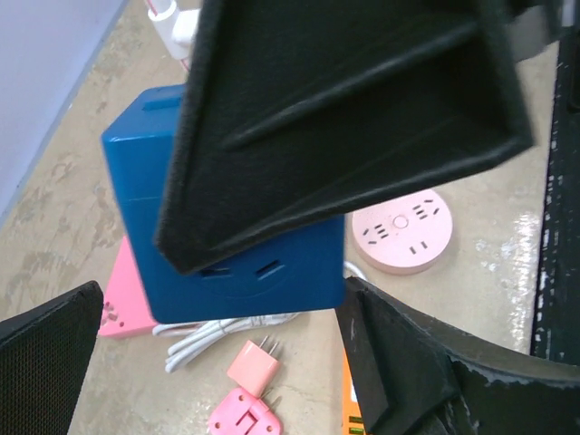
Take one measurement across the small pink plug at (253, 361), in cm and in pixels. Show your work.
True span ≈ 4.1 cm
Endpoints: (240, 352), (274, 375)
Apparent span = √((274 − 240)² + (375 − 352)²) = 41 px
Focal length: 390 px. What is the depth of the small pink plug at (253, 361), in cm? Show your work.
Depth = focal length × true span ÷ apparent span = 390 × 4.1 ÷ 41 = 39.0 cm
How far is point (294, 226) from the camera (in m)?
0.085
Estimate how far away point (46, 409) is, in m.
0.104
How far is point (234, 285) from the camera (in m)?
0.107
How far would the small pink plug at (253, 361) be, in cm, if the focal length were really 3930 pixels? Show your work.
Depth = focal length × true span ÷ apparent span = 3930 × 4.1 ÷ 41 = 393.0 cm
